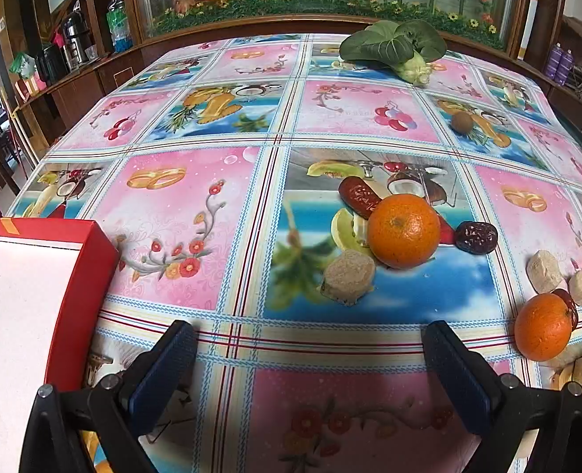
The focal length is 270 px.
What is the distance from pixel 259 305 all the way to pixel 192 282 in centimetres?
3.6

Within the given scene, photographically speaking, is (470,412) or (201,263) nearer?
(470,412)

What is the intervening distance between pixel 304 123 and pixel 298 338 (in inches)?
6.63

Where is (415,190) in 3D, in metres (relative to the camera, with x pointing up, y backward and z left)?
(0.029, -0.156, -0.077)

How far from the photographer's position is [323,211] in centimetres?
14.9

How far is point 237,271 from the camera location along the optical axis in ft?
0.42

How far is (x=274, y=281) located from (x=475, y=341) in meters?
0.10

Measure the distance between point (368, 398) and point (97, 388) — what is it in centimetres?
9.7

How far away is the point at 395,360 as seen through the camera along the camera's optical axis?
9.8 cm

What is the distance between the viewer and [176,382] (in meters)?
0.09

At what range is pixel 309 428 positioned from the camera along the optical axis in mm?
84

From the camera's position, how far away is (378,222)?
0.371 feet

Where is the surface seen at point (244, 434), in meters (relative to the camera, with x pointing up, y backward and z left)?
(-0.075, -0.083, 0.019)

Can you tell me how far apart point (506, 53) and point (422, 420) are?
146.6 cm

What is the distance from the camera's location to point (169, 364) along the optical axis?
8.3 cm

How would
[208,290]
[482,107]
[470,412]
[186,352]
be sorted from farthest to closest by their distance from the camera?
[482,107]
[208,290]
[186,352]
[470,412]

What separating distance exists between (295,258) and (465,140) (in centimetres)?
19.0

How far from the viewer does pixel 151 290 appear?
124 mm

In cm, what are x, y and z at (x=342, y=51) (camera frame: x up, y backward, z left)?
(24.4, -29.5, -6.4)

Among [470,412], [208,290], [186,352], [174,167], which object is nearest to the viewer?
[470,412]

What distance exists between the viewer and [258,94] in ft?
0.83

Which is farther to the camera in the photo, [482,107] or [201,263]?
[482,107]

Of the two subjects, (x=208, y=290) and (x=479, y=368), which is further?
(x=208, y=290)
